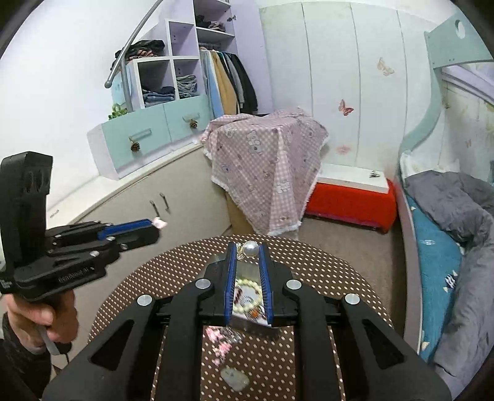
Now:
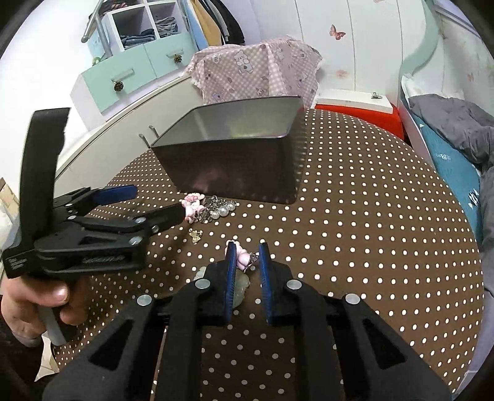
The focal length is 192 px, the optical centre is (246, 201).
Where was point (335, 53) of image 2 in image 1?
[340, 128]
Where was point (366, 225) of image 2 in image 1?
hidden
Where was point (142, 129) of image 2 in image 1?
[153, 196]
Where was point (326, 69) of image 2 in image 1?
[330, 145]
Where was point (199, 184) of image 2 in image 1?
hidden
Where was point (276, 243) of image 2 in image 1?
[264, 362]
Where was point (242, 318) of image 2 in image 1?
[243, 395]
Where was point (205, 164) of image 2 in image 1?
hidden
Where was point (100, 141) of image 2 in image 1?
[114, 201]
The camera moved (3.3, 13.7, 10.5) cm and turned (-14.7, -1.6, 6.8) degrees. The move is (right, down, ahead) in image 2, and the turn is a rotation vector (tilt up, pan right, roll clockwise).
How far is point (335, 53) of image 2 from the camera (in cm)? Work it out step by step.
In image 1: (340, 128)
Lens distortion: too large to triangulate
Depth by eye: about 100.7 cm
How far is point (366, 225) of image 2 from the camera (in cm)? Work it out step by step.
In image 1: hidden, so can't triangulate
Depth by eye: about 13.5 cm
